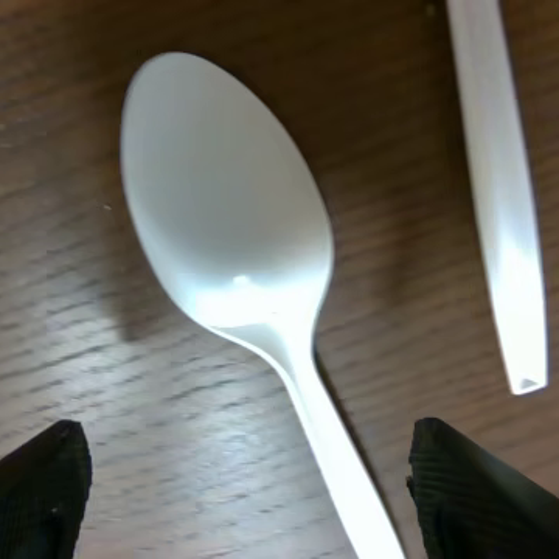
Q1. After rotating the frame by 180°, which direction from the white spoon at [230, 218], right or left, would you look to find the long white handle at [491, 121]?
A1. left

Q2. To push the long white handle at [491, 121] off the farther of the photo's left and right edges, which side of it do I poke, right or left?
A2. right

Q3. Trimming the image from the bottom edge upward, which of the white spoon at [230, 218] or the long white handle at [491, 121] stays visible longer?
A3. the long white handle

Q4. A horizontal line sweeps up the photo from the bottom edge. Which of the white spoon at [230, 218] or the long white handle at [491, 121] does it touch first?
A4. the white spoon

